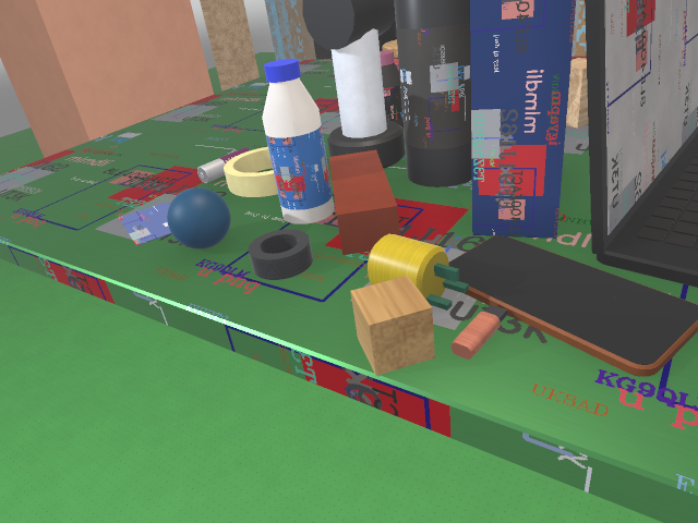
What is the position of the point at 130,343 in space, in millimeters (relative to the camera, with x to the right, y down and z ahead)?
(-663, 250, 1606)

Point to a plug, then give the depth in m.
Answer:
(414,266), 0.344 m

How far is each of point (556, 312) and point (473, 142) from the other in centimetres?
14.6

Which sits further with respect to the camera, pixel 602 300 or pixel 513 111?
pixel 513 111

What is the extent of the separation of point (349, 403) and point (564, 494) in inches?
19.71

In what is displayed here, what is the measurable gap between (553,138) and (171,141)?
60.8 centimetres

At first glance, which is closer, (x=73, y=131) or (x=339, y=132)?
(x=339, y=132)

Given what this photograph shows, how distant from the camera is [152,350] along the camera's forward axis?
1.564m

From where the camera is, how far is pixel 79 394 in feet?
4.708

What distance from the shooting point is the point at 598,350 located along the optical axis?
29.9 cm

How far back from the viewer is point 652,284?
35.5cm

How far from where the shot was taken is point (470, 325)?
0.328 metres

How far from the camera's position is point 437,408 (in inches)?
11.68

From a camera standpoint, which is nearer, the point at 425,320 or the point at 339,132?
the point at 425,320

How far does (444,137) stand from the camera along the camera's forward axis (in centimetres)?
50.9

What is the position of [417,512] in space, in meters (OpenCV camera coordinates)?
(0.131, 0.482, 1.016)

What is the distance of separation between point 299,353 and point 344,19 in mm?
343

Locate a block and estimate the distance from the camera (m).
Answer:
(394, 325), 0.300 m

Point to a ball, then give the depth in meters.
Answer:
[199, 218], 0.451 meters

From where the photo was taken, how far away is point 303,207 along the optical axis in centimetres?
49.5
